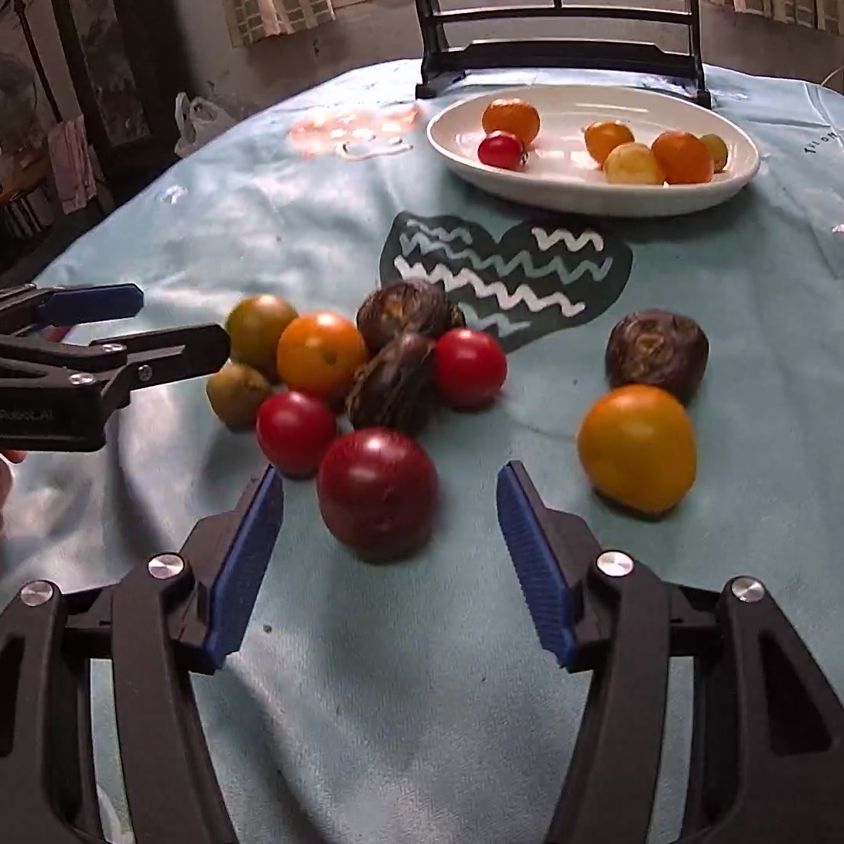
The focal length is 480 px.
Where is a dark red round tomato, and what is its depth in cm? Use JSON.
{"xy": [377, 491], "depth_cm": 12.9}
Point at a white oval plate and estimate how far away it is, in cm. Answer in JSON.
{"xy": [593, 188], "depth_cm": 22.4}
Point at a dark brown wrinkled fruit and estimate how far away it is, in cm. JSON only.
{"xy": [656, 351], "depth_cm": 15.9}
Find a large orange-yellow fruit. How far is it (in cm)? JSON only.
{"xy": [637, 449], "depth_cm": 12.5}
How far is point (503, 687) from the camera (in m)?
0.11
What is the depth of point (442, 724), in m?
0.10
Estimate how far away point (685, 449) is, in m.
0.12
